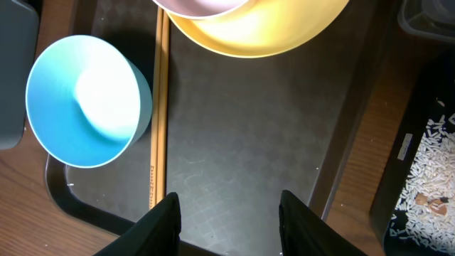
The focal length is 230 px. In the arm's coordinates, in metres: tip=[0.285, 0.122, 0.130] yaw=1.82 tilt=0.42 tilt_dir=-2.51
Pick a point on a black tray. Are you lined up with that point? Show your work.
Black tray: pixel (266, 112)
Going straight down, the gripper lands at: (248, 156)
Offset right in the image: about 0.017 m
Offset up in the image: about 0.043 m
Image right, in the arm's axes = (cos(yaw), sin(yaw)) = (cos(1.82), sin(1.82)) = (-0.247, 0.969)
Image up, in the arm's axes = (-sin(yaw), cos(yaw)) = (-0.969, -0.247)
Move = offset right * image right + offset up * image up = 0.017 * (-0.247, 0.969) + 0.043 * (-0.969, -0.247) = (-0.046, 0.006) m
Target = tip + move = (0.285, 0.122) + (-0.046, 0.006) = (0.239, 0.128) m
Distance to move = sqrt((-0.046)^2 + 0.006^2) = 0.046 m
Lined up (within 0.02 m)? 0.046 >= 0.02, so no
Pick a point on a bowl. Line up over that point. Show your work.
Bowl: pixel (89, 96)
Going straight down, the gripper lands at: (248, 156)
Offset right in the image: about -0.177 m
Offset up in the image: about 0.062 m
Image right, in the arm's axes = (cos(yaw), sin(yaw)) = (cos(1.82), sin(1.82)) = (-0.247, 0.969)
Image up, in the arm's axes = (-sin(yaw), cos(yaw)) = (-0.969, -0.247)
Move = offset right * image right + offset up * image up = -0.177 * (-0.247, 0.969) + 0.062 * (-0.969, -0.247) = (-0.016, -0.187) m
Target = tip + move = (0.285, 0.122) + (-0.016, -0.187) = (0.269, -0.065) m
Distance to move = sqrt((-0.016)^2 + (-0.187)^2) = 0.188 m
Lined up to begin with (within 0.02 m)? 0.188 >= 0.02, so no
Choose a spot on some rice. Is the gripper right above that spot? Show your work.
Rice: pixel (430, 180)
Going straight down, the gripper lands at: (248, 156)
Offset right in the image: about 0.162 m
Offset up in the image: about -0.017 m
Image right, in the arm's axes = (cos(yaw), sin(yaw)) = (cos(1.82), sin(1.82)) = (-0.247, 0.969)
Image up, in the arm's axes = (-sin(yaw), cos(yaw)) = (-0.969, -0.247)
Move = offset right * image right + offset up * image up = 0.162 * (-0.247, 0.969) + (-0.017) * (-0.969, -0.247) = (-0.024, 0.161) m
Target = tip + move = (0.285, 0.122) + (-0.024, 0.161) = (0.261, 0.283) m
Distance to move = sqrt((-0.024)^2 + 0.161^2) = 0.163 m
Lined up (within 0.02 m)? 0.163 >= 0.02, so no
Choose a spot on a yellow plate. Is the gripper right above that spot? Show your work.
Yellow plate: pixel (264, 30)
Going straight down, the gripper lands at: (248, 156)
Offset right in the image: about 0.015 m
Offset up in the image: about 0.120 m
Image right, in the arm's axes = (cos(yaw), sin(yaw)) = (cos(1.82), sin(1.82)) = (-0.247, 0.969)
Image up, in the arm's axes = (-sin(yaw), cos(yaw)) = (-0.969, -0.247)
Move = offset right * image right + offset up * image up = 0.015 * (-0.247, 0.969) + 0.120 * (-0.969, -0.247) = (-0.120, -0.015) m
Target = tip + move = (0.285, 0.122) + (-0.120, -0.015) = (0.165, 0.107) m
Distance to move = sqrt((-0.120)^2 + (-0.015)^2) = 0.121 m
Lined up (within 0.02 m)? 0.121 >= 0.02, so no
